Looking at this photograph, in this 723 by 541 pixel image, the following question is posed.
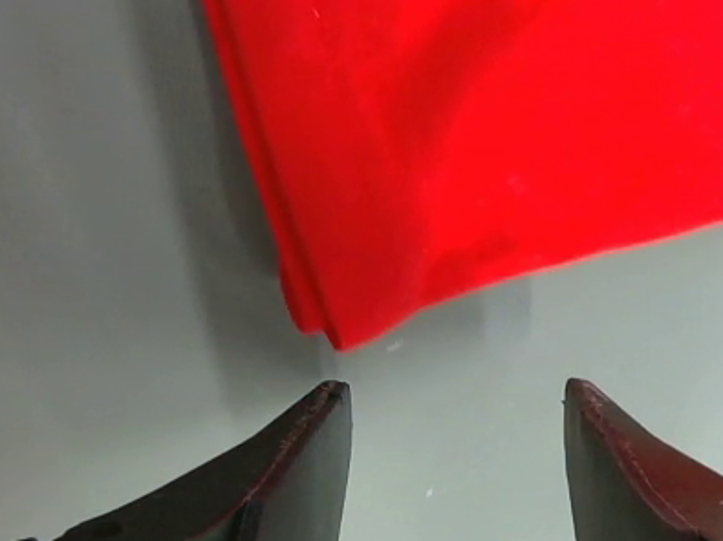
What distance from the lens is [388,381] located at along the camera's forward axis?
0.532 ft

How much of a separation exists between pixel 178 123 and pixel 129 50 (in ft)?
0.043

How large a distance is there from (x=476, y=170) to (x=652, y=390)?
99mm

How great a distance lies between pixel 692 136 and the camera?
146 mm

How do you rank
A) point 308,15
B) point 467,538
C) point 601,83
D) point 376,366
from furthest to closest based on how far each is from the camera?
point 467,538 → point 376,366 → point 601,83 → point 308,15

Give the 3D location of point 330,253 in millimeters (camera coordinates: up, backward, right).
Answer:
(3, -126, -5)

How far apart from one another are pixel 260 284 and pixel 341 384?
0.026 metres

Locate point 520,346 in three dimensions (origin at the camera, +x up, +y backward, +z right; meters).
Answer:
(-0.018, -0.169, 0.039)

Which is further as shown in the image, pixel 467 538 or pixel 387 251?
pixel 467 538

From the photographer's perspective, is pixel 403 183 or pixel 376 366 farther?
pixel 376 366

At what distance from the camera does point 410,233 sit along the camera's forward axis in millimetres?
131

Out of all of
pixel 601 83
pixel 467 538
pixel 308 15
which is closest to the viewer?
pixel 308 15

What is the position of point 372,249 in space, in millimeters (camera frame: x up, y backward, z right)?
(4, -128, 2)

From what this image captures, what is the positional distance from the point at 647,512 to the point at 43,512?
0.125 m

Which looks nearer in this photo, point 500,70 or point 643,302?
point 500,70

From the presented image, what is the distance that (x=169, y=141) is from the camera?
122mm

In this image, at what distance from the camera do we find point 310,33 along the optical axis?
0.112m

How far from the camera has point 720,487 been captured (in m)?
0.084

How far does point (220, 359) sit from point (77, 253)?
0.112 ft

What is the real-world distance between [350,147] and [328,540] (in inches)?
2.69

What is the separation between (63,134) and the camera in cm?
11.7

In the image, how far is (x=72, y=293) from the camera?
131mm

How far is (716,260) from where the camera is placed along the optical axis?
0.573ft
